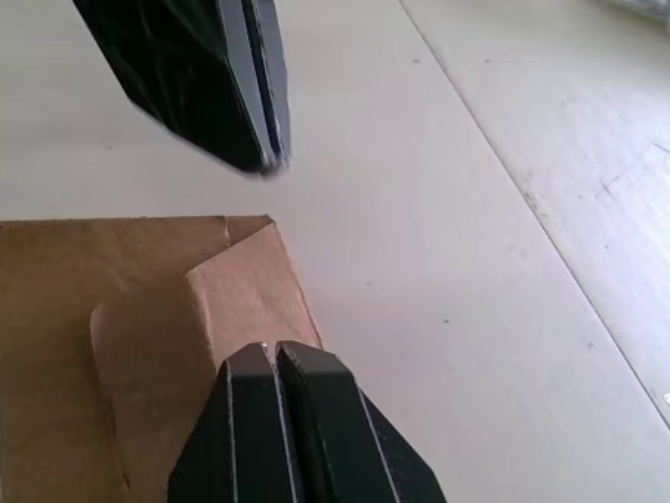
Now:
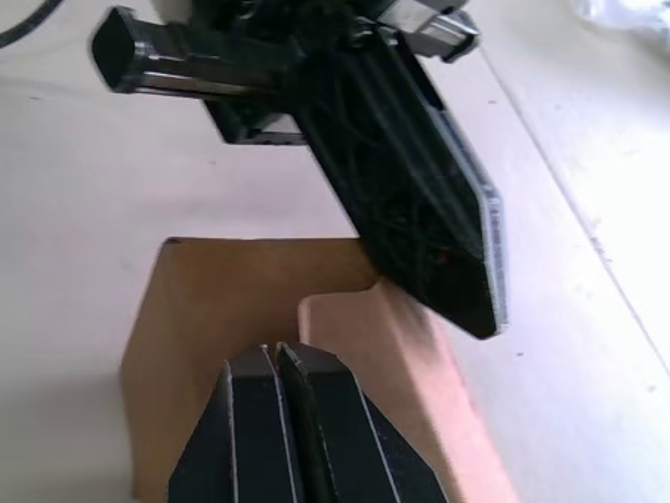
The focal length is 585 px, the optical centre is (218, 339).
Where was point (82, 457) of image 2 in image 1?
out of view
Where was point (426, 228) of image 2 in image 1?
moved
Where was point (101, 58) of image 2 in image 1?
moved
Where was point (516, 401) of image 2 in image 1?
[440, 371]
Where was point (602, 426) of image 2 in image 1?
[536, 390]
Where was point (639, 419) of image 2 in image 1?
[576, 379]
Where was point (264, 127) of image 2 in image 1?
moved
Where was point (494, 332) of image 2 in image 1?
moved
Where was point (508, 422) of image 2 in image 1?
[430, 394]
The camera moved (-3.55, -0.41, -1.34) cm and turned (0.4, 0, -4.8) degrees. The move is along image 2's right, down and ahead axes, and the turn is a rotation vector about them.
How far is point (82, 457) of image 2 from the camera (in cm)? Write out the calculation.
Same point in image 1: out of view, so can't triangulate
Depth by eye ≈ 16.3 cm
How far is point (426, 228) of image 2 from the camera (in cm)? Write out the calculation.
Same point in image 1: it moved, so can't triangulate
Depth by eye ≈ 12.8 cm
